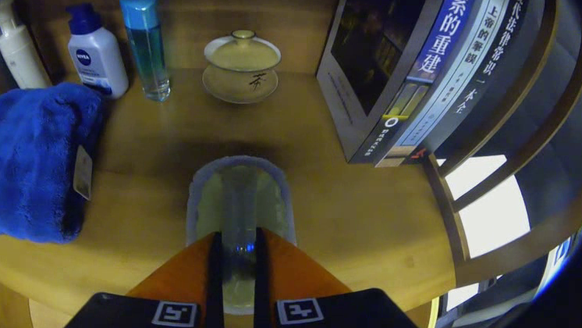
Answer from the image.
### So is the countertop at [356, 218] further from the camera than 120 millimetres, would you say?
Yes.

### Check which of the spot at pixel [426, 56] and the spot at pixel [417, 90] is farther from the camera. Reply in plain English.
Of the spot at pixel [426, 56] and the spot at pixel [417, 90], the one farther from the camera is the spot at pixel [417, 90].

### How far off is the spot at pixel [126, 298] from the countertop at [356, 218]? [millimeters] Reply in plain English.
As the crow flies, the countertop at [356, 218] to the spot at pixel [126, 298] is 213 millimetres.

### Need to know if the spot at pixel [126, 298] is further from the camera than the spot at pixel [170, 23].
No.

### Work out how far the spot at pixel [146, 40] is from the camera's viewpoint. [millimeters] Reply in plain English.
As far as I can tell, the spot at pixel [146, 40] is 206 millimetres from the camera.

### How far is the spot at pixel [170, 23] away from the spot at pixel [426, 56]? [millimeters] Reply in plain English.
From the spot at pixel [170, 23] to the spot at pixel [426, 56] it is 296 millimetres.

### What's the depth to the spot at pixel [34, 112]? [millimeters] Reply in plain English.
Along the camera's viewing axis, the spot at pixel [34, 112] is 136 millimetres out.

